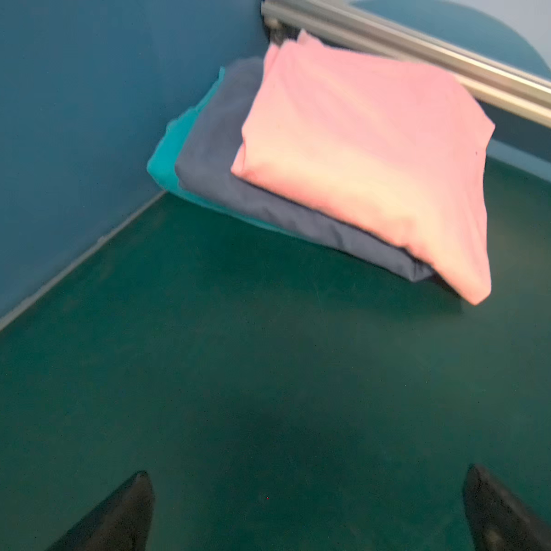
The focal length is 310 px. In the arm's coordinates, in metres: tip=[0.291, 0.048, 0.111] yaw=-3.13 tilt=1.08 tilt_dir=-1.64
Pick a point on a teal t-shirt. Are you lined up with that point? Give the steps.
Teal t-shirt: pixel (165, 158)
Going straight down, the gripper lands at: (280, 484)
Offset right in the image ≈ -0.107 m
Offset up in the image ≈ 0.213 m
Image right, in the arm's axes = (cos(yaw), sin(yaw)) = (cos(-3.13), sin(-3.13)) = (-1.000, -0.012)
Image up, in the arm's axes = (-sin(yaw), cos(yaw)) = (0.012, -1.000)
Move = offset right * image right + offset up * image up = -0.107 * (-1.000, -0.012) + 0.213 * (0.012, -1.000) = (0.110, -0.212) m
Goal = tip + move = (0.291, 0.048) + (0.110, -0.212) = (0.401, -0.164) m
Distance to move = sqrt(0.110^2 + (-0.212)^2) = 0.239 m
Lined up (within 0.02 m)? 0.239 >= 0.02, so no
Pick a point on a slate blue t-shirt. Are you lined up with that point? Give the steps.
Slate blue t-shirt: pixel (216, 158)
Going straight down, the gripper lands at: (280, 484)
Offset right in the image ≈ -0.056 m
Offset up in the image ≈ 0.172 m
Image right, in the arm's axes = (cos(yaw), sin(yaw)) = (cos(-3.13), sin(-3.13)) = (-1.000, -0.012)
Image up, in the arm's axes = (-sin(yaw), cos(yaw)) = (0.012, -1.000)
Move = offset right * image right + offset up * image up = -0.056 * (-1.000, -0.012) + 0.172 * (0.012, -1.000) = (0.058, -0.171) m
Goal = tip + move = (0.291, 0.048) + (0.058, -0.171) = (0.349, -0.123) m
Distance to move = sqrt(0.058^2 + (-0.171)^2) = 0.181 m
Lined up (within 0.02 m)? 0.181 >= 0.02, so no
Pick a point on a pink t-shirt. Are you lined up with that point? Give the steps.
Pink t-shirt: pixel (373, 158)
Going straight down, the gripper lands at: (280, 484)
Offset right in the image ≈ 0.054 m
Offset up in the image ≈ 0.184 m
Image right, in the arm's axes = (cos(yaw), sin(yaw)) = (cos(-3.13), sin(-3.13)) = (-1.000, -0.012)
Image up, in the arm's axes = (-sin(yaw), cos(yaw)) = (0.012, -1.000)
Move = offset right * image right + offset up * image up = 0.054 * (-1.000, -0.012) + 0.184 * (0.012, -1.000) = (-0.052, -0.185) m
Goal = tip + move = (0.291, 0.048) + (-0.052, -0.185) = (0.239, -0.137) m
Distance to move = sqrt((-0.052)^2 + (-0.185)^2) = 0.192 m
Lined up (within 0.02 m)? 0.192 >= 0.02, so no
